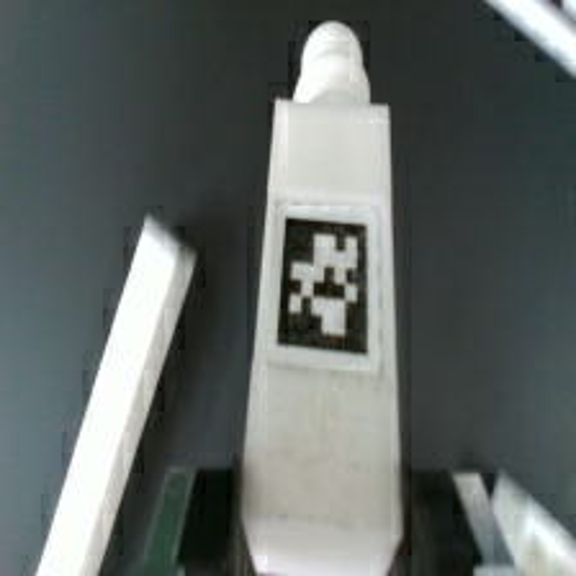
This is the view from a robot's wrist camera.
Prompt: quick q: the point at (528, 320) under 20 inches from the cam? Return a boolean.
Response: True

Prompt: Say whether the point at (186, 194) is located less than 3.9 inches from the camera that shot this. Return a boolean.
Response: False

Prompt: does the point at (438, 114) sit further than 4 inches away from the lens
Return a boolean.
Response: True

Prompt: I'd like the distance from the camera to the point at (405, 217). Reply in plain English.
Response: Somewhere near 9.2 inches.

